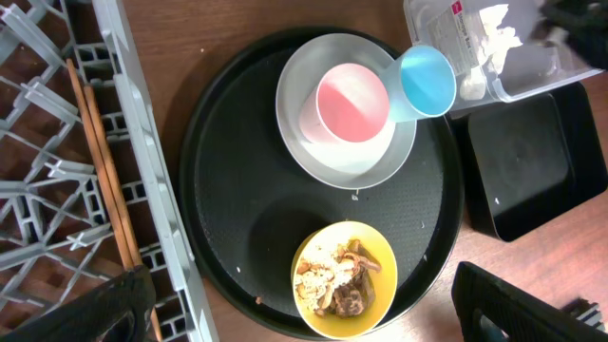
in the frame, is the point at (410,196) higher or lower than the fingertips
higher
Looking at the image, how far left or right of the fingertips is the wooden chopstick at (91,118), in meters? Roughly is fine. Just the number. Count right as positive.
-0.19
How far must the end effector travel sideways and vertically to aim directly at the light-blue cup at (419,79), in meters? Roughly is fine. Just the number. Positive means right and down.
[0.14, -0.01]
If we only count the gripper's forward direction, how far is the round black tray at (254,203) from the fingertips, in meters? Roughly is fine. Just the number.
0.22
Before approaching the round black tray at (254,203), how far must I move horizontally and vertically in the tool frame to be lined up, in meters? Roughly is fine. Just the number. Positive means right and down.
[-0.06, 0.11]
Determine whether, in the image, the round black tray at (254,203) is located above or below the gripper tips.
above
